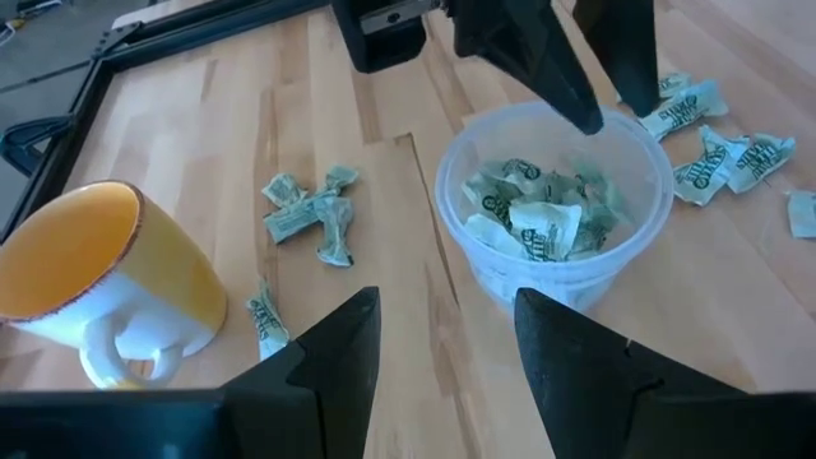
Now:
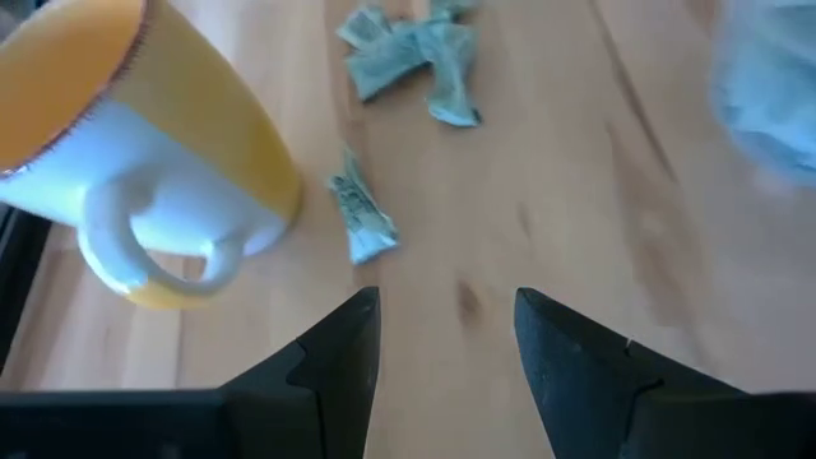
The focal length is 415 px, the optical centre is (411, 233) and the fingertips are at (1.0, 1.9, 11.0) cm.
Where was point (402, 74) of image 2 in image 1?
[303, 228]
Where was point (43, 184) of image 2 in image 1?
[63, 321]
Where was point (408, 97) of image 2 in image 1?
[308, 243]
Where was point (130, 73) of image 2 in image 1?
[129, 255]
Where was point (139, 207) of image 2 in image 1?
[119, 331]
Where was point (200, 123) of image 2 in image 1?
[165, 276]
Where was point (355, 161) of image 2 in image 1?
[267, 290]
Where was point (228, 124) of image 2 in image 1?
[181, 274]
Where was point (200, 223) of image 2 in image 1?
[155, 338]
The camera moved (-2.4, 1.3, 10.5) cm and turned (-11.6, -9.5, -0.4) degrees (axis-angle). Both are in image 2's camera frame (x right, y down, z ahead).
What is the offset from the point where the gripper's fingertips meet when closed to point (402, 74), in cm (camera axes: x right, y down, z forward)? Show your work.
In image 1: (303, 228)
Lens distortion: small
Corrected for the turn = (303, 228) rotated by (11.6, 9.5, 0.4) degrees = (373, 143)
Shift in y = 143 − 74 = 69 px
Pixels from centre = 143 − 233 = -90 px
Depth = (focal length × move down − pixels from centre × move ahead) ÷ shift = (415 × 1.3 − (-90) × 10.5) ÷ 69 = (539.5 − (-945)) ÷ 69 = 1484.5 ÷ 69 = 21.5 cm
Right of the camera = (x − centre x) × depth ÷ focal length = (402 − 411) × 21.5 ÷ 415 = -0.5 cm
Down from the camera = (y − centre y) × depth ÷ focal length = (74 − 233) × 21.5 ÷ 415 = -8.2 cm
From the fingertips = (right, down, depth) − fingertips = (-0.5, -8.2, 21.5) − (1.0, 1.9, 11.0) = (-1.5, -10.1, 10.5) cm
Between the fingers? no
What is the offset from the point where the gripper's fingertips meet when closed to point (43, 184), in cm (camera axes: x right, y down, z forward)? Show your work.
In image 1: (63, 321)
Lens distortion: small
Corrected for the turn = (63, 321) rotated by (11.6, 9.5, 0.4) degrees = (172, 229)
Shift in x = 172 − 43 = 129 px
Pixels from centre = 172 − 411 = -239 px
Depth = (focal length × move right − pixels from centre × move ahead) ÷ shift = (415 × (-2.4) − (-239) × 10.5) ÷ 129 = (-996 − (-2509.5)) ÷ 129 = 1513.5 ÷ 129 = 11.7 cm
Right of the camera = (x − centre x) × depth ÷ focal length = (43 − 411) × 11.7 ÷ 415 = -10.4 cm
Down from the camera = (y − centre y) × depth ÷ focal length = (184 − 233) × 11.7 ÷ 415 = -1.4 cm
From the fingertips = (right, down, depth) − fingertips = (-10.4, -1.4, 11.7) − (1.0, 1.9, 11.0) = (-11.4, -3.3, 0.7) cm
Between the fingers? no
